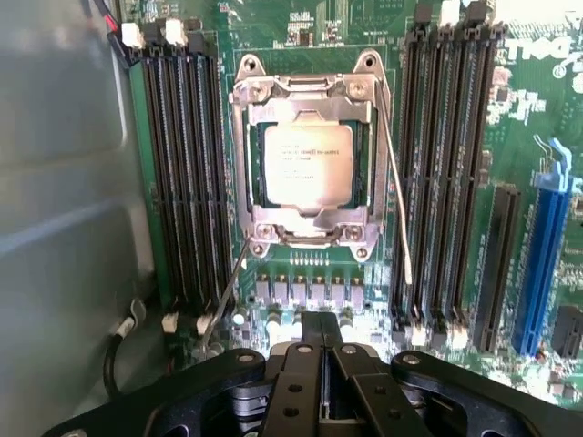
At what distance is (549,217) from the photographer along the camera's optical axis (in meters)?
0.17

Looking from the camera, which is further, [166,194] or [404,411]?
[166,194]

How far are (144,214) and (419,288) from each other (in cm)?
15.7

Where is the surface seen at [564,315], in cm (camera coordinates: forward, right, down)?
(18.8, 14.5, 4.9)

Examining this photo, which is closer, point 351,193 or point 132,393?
point 132,393

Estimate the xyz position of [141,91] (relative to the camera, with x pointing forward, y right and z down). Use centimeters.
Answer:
(18.0, -7.6, -6.7)

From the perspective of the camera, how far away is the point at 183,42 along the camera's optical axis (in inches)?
6.21

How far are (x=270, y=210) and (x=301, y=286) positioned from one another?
0.150ft

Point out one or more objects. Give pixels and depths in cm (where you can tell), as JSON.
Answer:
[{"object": "cpu", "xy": [309, 164], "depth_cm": 17.5}, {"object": "thin wire lever", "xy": [400, 201]}]

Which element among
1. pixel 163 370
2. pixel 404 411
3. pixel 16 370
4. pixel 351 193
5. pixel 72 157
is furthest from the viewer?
pixel 163 370

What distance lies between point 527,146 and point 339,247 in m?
0.10

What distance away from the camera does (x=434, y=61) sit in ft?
0.52

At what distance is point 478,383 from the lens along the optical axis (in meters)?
0.09

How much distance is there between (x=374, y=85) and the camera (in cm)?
16.4

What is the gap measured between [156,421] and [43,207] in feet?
0.33

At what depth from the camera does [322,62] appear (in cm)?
16.8

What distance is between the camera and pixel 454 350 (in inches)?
8.04

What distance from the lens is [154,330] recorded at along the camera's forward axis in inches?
8.47
